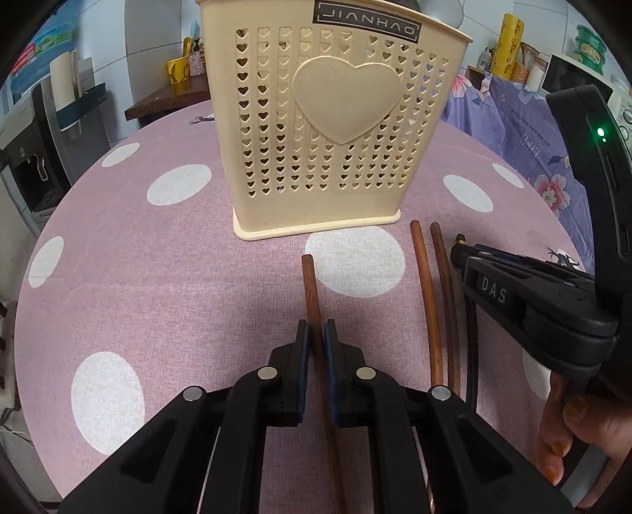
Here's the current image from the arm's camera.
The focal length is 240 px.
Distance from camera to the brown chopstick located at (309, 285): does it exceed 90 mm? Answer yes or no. yes
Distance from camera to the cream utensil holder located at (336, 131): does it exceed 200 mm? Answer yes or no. no
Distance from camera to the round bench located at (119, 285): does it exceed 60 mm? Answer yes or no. yes
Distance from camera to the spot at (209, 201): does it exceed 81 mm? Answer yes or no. yes
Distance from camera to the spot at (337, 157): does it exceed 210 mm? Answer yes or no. no
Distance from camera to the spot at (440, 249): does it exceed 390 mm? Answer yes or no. no
